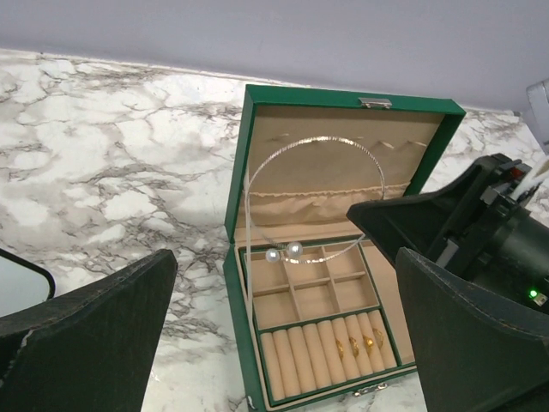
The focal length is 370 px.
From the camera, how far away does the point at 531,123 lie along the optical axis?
32.99 inches

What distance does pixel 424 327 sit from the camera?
0.371 feet

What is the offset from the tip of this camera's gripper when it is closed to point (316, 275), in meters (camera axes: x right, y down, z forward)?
(0.046, 0.061, 0.280)

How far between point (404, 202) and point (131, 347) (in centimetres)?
21.1

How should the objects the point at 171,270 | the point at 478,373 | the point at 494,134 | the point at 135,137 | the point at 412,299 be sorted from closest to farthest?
the point at 478,373, the point at 412,299, the point at 171,270, the point at 135,137, the point at 494,134

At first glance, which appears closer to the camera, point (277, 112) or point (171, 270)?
point (171, 270)

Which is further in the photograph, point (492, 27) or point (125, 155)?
point (492, 27)

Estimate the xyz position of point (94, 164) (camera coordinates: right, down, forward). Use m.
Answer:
(-0.224, -0.052, 0.482)

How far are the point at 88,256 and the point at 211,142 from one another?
226mm

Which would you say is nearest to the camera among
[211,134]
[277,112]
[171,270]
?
[171,270]

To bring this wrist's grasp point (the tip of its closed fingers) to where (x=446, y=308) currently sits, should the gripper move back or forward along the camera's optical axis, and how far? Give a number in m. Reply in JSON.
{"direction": "back", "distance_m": 0.053}

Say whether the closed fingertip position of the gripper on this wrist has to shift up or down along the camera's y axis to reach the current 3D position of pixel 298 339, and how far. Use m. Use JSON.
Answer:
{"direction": "down", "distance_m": 0.114}

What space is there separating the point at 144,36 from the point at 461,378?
61.2 cm

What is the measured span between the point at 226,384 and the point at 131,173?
281 millimetres

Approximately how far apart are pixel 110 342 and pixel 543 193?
83.9 centimetres

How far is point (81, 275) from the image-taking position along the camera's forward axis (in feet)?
1.340

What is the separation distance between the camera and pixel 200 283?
43.5 centimetres

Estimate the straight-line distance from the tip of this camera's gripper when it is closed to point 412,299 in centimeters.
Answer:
5.1

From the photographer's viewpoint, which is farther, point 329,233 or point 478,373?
point 329,233

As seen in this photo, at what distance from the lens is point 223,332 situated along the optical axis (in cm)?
41.2

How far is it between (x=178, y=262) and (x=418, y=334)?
0.362 metres

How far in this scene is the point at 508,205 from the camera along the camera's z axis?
0.196 metres

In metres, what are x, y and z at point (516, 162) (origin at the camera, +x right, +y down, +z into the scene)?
(0.159, -0.029, 0.231)

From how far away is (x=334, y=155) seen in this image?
0.385 metres

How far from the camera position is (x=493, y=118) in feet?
2.610

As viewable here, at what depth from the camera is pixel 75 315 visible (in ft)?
0.282

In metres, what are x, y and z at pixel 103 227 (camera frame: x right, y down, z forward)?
(-0.197, 0.024, 0.443)
